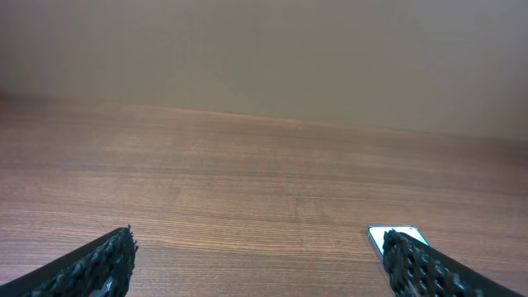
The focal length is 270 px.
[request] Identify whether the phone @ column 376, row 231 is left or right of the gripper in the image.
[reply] right
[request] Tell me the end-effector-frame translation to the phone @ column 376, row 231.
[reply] right 14.3 centimetres; down 17.1 centimetres; forward 18.8 centimetres
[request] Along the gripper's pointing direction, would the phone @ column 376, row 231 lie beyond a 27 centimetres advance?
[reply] no
